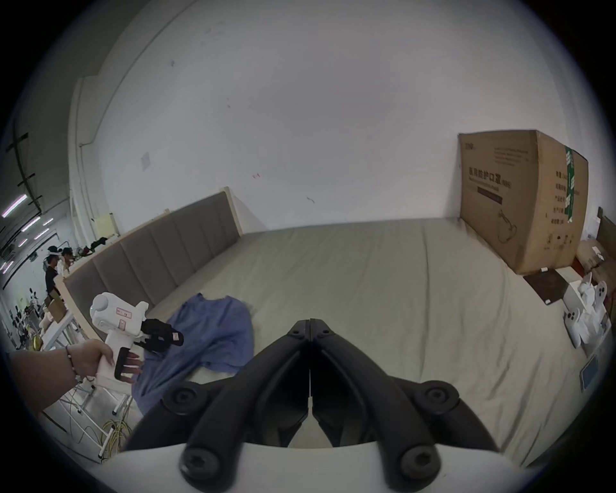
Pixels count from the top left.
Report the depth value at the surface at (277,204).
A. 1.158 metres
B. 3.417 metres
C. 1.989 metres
A. 1.158 metres
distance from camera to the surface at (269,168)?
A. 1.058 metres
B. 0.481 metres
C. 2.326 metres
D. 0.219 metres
A. 1.058 metres
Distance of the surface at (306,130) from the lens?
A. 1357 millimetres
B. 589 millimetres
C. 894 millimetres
C. 894 millimetres
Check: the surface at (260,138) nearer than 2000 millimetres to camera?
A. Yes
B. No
A. Yes
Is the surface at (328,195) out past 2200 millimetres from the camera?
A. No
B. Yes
A. No
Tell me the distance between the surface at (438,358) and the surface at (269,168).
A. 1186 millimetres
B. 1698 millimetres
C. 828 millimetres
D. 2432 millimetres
A. 1186 millimetres
